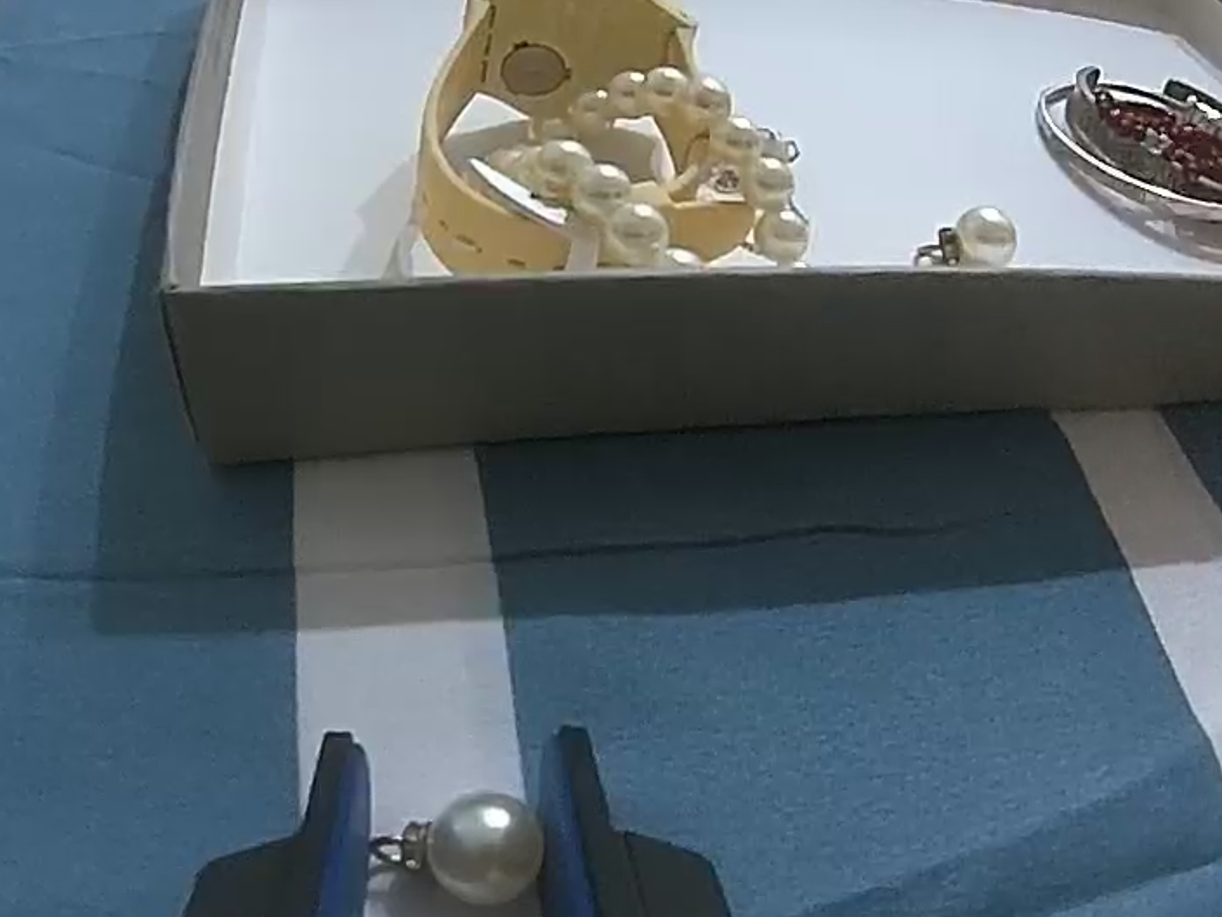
compared to the tray located at (898,25), the large pearl bead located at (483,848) is more to the left in this shot.
Pushing the large pearl bead to the tray located at (898,25) moves it, in depth from the camera, farther
The vertical direction in the picture that takes the large pearl bead to the tray located at (898,25) is up.
